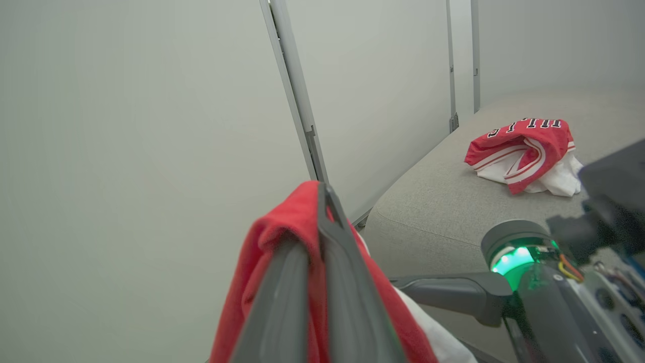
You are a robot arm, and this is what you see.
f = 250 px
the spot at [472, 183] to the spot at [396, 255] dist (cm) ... 21.7
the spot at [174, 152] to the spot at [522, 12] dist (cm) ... 149.4
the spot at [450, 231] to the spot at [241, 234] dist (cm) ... 48.4
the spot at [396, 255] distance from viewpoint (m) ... 0.506
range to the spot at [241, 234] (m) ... 0.636
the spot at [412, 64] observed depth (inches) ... 44.0
